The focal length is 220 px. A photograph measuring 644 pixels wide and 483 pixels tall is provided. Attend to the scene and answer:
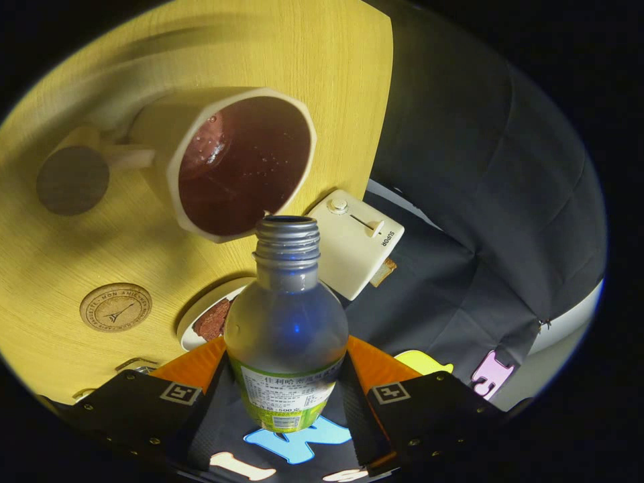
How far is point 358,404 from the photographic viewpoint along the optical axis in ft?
0.224

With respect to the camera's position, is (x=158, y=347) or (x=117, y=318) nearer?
(x=117, y=318)

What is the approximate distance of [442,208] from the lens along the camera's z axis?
853 millimetres

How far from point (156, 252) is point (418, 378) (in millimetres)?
238

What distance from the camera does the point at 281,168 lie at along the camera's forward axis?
5.00 inches

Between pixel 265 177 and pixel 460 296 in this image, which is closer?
pixel 265 177

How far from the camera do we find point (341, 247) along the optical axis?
36.1 cm

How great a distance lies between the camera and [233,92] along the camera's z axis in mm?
60

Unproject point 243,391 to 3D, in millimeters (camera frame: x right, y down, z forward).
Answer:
(-44, 105, 98)

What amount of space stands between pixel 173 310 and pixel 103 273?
14.1cm

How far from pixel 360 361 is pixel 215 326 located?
310mm

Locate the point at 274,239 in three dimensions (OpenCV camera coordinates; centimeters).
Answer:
(-1.9, -0.1, 8.6)

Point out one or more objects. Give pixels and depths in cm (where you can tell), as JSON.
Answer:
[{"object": "white dish", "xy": [190, 337]}, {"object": "cream cup", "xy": [240, 165], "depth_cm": 13.8}, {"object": "dark round disc", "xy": [72, 179]}, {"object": "round wooden coaster", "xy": [115, 306], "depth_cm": 14.5}, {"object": "yellow wooden table", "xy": [56, 268]}, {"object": "cream toaster", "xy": [357, 241], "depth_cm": 35.4}]

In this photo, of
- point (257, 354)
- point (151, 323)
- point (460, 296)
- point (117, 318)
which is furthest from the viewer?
point (460, 296)

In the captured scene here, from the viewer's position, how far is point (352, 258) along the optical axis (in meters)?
0.358

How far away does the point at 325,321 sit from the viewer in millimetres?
92

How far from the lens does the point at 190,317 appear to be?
24.6 cm

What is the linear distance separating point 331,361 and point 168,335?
1.034 feet
